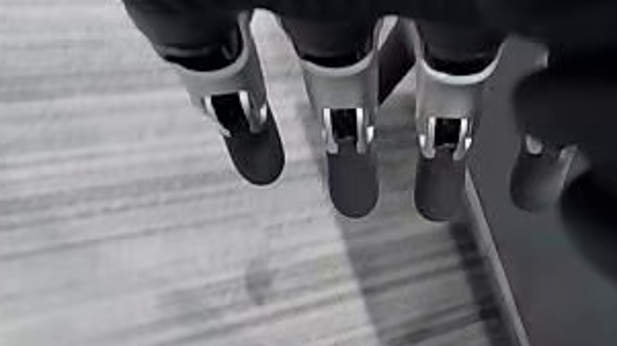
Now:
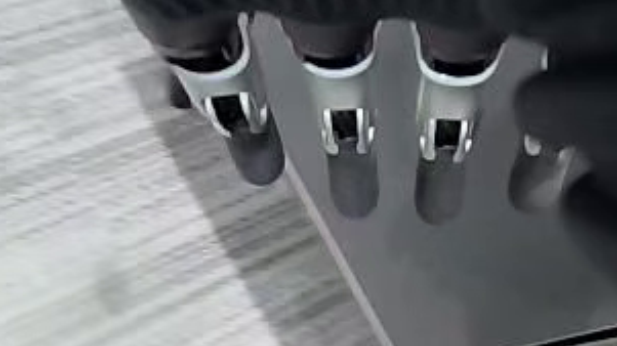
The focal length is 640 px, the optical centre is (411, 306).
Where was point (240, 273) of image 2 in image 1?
[360, 288]
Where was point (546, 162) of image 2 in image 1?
on the gripper
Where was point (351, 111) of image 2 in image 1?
on the gripper
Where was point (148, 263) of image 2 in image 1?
[286, 264]
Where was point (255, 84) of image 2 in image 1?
on the gripper
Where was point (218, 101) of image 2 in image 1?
on the gripper
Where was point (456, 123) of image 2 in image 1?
on the gripper
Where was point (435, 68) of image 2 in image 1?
on the gripper
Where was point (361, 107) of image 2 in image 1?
on the gripper
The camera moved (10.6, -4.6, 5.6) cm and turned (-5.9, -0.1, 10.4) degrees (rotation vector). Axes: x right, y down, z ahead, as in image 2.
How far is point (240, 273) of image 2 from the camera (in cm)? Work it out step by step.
Match in image 1: (360, 288)
Lens distortion: small
With the camera's turn undone = (360, 288) rotated by (5.9, 0.1, -10.4) degrees = (352, 232)
Shift in x = 352 - 240 = 112 px
Pixels from centre = 352 - 411 = -59 px
Depth = (focal length · move right - pixels from centre · move ahead) / shift = (640 · 10.6 - (-59) · 5.6) / 112 = (6784 - (-330.4)) / 112 = 7114.4 / 112 = 63.5 cm
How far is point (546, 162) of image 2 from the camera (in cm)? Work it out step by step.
Match in image 1: it moves with the camera, so can't triangulate
Depth by eye ≈ 14.5 cm
